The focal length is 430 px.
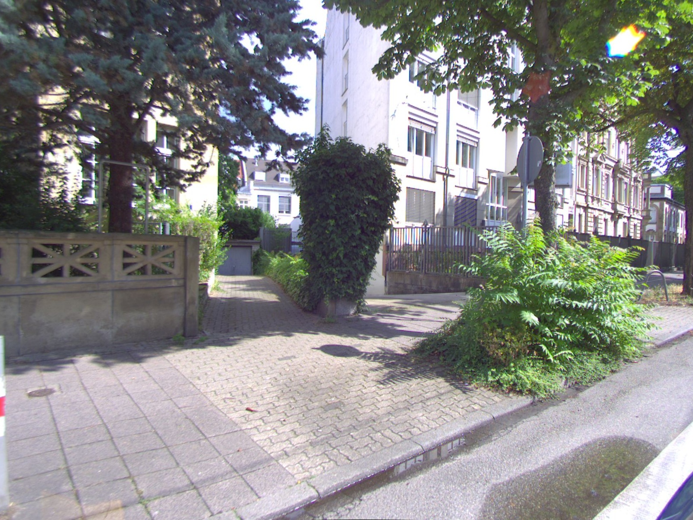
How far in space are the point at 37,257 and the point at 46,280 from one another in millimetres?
271

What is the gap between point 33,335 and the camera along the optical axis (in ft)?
16.7

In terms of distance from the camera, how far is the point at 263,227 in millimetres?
30204

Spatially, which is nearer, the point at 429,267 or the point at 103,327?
the point at 103,327

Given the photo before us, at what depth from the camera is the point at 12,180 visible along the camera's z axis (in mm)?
7408

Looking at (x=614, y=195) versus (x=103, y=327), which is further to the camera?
(x=614, y=195)

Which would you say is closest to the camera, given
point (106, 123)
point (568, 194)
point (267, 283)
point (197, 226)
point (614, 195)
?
point (106, 123)

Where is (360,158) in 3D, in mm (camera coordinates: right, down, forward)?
(258, -1713, 7556)

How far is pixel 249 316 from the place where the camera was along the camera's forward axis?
26.1ft

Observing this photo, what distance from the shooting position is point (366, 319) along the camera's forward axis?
796 centimetres

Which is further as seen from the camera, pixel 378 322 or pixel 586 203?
pixel 586 203

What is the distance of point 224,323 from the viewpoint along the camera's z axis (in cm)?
736

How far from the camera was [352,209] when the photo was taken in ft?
25.2

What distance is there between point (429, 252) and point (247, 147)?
1218 cm

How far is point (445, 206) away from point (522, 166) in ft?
49.2

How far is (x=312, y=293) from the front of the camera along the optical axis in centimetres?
824

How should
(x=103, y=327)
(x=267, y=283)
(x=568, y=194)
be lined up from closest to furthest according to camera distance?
(x=103, y=327)
(x=267, y=283)
(x=568, y=194)

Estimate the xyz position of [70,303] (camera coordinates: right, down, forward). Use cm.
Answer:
(-331, 50, 533)

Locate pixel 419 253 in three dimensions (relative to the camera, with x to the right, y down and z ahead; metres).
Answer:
(2.88, -0.23, 16.75)

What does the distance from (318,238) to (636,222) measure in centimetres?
4615

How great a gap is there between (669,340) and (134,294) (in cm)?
871

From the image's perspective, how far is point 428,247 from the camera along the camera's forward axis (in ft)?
53.5

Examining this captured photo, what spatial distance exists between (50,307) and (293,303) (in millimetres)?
5139
